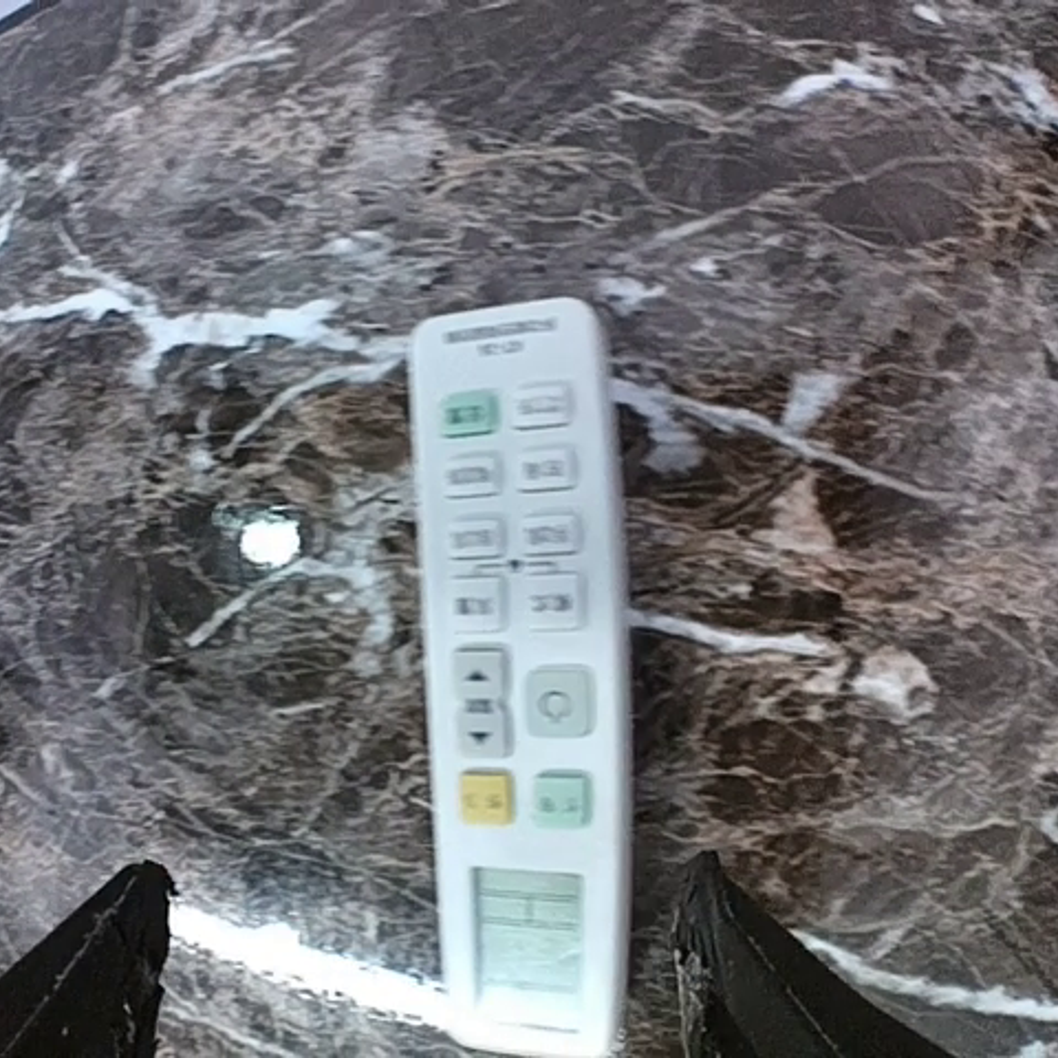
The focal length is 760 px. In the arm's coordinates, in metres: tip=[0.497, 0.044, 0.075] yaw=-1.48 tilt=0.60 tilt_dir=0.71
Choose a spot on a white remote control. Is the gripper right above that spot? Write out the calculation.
White remote control: pixel (512, 406)
Where the gripper would land: (504, 821)
Error right in the picture ≈ 0.002 m
Error up in the picture ≈ 0.075 m
Picture right, in the arm's axes = (cos(yaw), sin(yaw)) = (cos(-1.48), sin(-1.48)) = (0.091, -0.996)
Picture up, in the arm's axes = (-sin(yaw), cos(yaw)) = (0.996, 0.091)
Move = error right · picture right + error up · picture up = 0.002 · (0.091, -0.996) + 0.075 · (0.996, 0.091) = (0.075, 0.005) m
Target = tip + move = (0.497, 0.044) + (0.075, 0.005) = (0.572, 0.049) m
Length of the move = √(0.075² + 0.005²) = 0.075 m
Lined up (within 0.02 m)? 0.075 ≥ 0.02, so no
